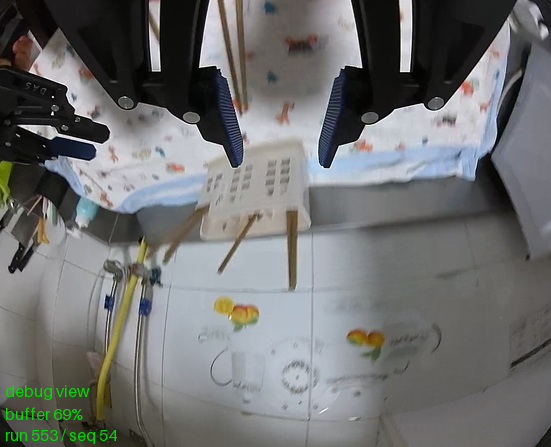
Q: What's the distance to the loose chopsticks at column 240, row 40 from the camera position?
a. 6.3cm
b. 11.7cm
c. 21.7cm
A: c. 21.7cm
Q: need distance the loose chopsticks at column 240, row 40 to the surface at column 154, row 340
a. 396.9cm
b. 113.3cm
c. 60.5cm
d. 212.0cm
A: c. 60.5cm
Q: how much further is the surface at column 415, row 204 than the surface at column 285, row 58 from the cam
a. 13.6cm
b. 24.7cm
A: a. 13.6cm
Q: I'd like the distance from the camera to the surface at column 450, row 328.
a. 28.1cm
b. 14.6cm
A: a. 28.1cm
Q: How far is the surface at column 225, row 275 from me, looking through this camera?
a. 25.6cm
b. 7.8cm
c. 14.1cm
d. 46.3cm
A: d. 46.3cm
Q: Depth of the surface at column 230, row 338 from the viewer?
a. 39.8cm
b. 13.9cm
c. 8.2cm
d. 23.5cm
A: a. 39.8cm
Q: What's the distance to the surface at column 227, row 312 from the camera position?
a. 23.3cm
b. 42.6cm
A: b. 42.6cm
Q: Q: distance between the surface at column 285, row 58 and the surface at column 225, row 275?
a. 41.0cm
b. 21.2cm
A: a. 41.0cm
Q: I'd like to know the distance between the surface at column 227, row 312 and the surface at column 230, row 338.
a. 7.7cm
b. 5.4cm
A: b. 5.4cm
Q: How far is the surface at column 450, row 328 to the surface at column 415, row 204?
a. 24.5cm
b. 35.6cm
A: a. 24.5cm
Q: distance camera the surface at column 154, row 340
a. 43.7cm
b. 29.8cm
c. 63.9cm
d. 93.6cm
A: a. 43.7cm
